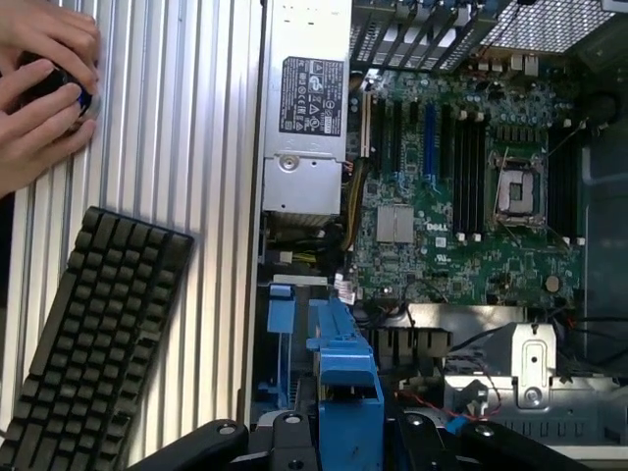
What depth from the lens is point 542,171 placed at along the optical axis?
19.14 inches

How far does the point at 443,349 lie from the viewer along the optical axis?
15.47 inches

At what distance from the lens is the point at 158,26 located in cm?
47.4

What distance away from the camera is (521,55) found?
462 mm

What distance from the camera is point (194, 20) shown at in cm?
47.7

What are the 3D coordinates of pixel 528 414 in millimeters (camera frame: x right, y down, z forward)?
(217, 176, 385)

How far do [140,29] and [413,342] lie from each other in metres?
0.490

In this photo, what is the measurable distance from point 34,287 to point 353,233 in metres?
0.374

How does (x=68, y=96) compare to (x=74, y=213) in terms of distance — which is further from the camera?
(x=74, y=213)

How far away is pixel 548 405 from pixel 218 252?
1.290 ft

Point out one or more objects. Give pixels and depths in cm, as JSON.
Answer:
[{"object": "black keyboard", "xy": [94, 343], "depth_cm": 42.0}, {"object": "blue carrier", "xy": [343, 378], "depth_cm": 11.1}]

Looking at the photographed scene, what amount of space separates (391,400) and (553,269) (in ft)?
1.529

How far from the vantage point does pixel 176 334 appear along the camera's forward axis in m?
0.455

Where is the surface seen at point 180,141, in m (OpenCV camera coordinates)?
(-0.163, -0.120, 0.470)

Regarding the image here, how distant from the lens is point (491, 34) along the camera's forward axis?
0.417 meters

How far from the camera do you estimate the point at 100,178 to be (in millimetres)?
460

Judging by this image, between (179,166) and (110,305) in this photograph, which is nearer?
(110,305)

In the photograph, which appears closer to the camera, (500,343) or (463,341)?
(500,343)
